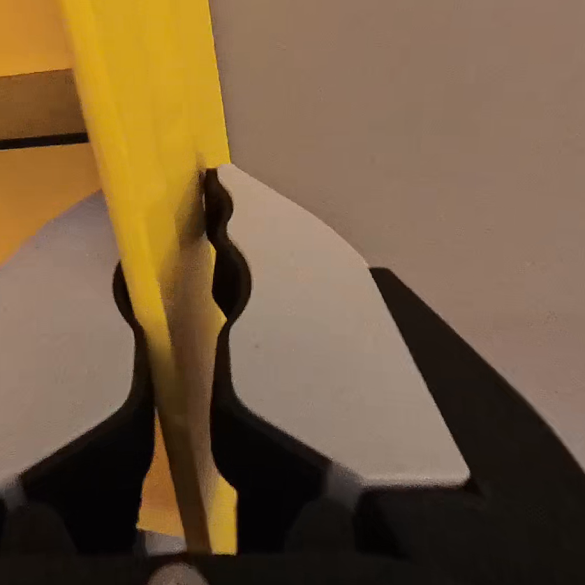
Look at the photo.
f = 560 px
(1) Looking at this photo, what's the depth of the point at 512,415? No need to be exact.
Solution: About 8 centimeters.
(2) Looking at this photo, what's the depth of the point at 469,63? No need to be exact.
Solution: About 15 centimeters.
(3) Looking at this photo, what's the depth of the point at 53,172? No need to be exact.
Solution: About 18 centimeters.
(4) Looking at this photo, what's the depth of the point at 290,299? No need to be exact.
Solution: About 9 centimeters.
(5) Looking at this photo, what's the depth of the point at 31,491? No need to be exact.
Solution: About 6 centimeters.
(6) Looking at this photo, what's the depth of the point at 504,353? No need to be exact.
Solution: About 20 centimeters.
